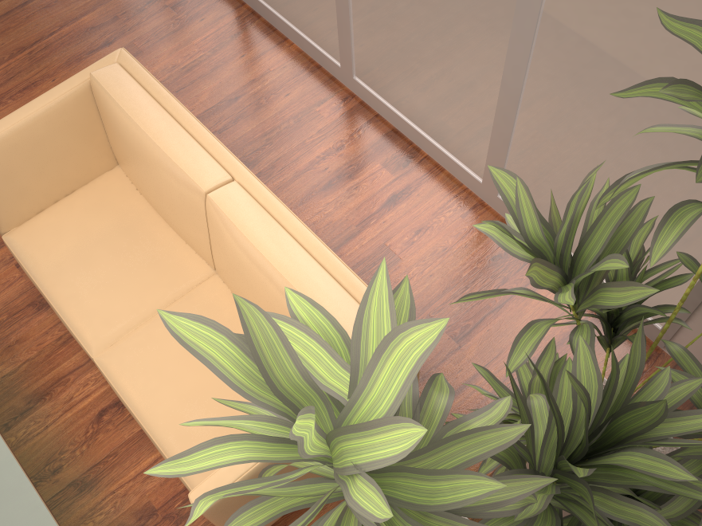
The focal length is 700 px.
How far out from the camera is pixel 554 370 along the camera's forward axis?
2175mm

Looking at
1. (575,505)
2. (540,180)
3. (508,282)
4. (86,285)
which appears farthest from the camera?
(508,282)

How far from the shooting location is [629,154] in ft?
8.23

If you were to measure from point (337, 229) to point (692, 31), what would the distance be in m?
2.10

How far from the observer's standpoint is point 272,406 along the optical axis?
101 cm

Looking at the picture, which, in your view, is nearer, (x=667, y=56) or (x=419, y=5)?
(x=667, y=56)

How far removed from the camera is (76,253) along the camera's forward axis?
288 cm

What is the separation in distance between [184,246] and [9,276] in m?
1.06

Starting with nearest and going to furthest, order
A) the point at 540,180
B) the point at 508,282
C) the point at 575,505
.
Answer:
the point at 575,505 < the point at 540,180 < the point at 508,282

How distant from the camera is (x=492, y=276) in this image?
10.6 feet

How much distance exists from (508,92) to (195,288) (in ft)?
4.74

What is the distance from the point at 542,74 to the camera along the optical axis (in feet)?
8.62

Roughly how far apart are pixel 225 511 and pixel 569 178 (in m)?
1.82

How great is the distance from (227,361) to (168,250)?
1.99m

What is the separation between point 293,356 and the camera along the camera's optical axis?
95cm

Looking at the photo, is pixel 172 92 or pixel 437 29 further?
pixel 172 92

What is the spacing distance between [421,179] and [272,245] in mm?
1359

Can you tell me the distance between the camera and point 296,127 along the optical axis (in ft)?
12.3

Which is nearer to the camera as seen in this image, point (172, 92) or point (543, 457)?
point (543, 457)

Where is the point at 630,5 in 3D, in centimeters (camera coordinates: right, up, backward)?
(82, 75, -217)

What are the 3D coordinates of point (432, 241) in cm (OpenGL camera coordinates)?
(38, 10, -334)

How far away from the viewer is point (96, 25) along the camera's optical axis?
167 inches

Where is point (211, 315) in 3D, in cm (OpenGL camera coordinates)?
(-54, -21, -272)
